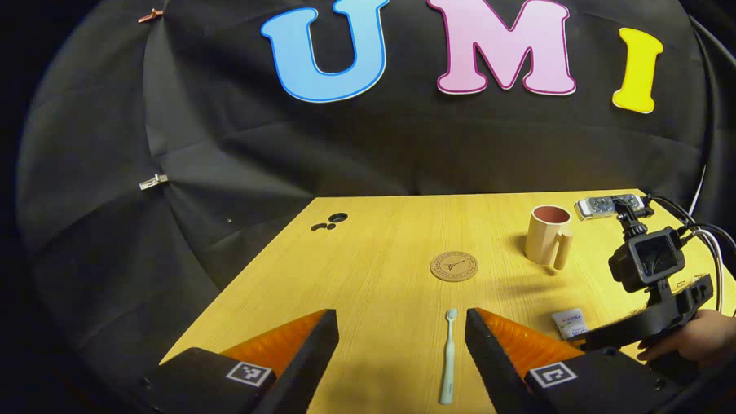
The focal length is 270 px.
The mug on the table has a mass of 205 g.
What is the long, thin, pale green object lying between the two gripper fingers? It is a toothbrush.
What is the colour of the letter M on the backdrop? Pink.
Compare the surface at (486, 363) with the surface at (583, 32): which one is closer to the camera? the surface at (486, 363)
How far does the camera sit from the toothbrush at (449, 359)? 27.2 cm
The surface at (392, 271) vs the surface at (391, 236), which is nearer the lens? the surface at (392, 271)
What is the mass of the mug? The mass of the mug is 205 g.
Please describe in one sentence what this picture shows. The picture shows a wooden table bearing a mug, a round coaster, a toothbrush and some other small items, with gripper fingers in the foreground, a second hand-held device at the right, and large colourful letters on a dark cloth backdrop.
